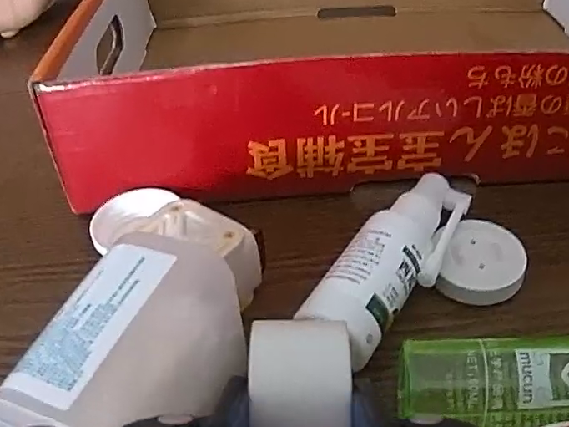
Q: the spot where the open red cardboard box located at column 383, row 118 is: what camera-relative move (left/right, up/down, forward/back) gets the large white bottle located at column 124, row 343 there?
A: 7.6 centimetres to the right, then 7.5 centimetres up, then 11.1 centimetres forward.
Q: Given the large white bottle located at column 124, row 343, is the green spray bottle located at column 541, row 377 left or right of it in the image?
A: Right.
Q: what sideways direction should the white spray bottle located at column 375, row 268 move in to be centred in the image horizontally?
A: Left.
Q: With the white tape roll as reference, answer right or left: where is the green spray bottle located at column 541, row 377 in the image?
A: Right.
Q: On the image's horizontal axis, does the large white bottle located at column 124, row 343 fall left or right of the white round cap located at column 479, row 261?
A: Left.
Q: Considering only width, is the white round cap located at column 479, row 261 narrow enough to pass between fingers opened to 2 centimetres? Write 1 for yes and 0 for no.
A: 0
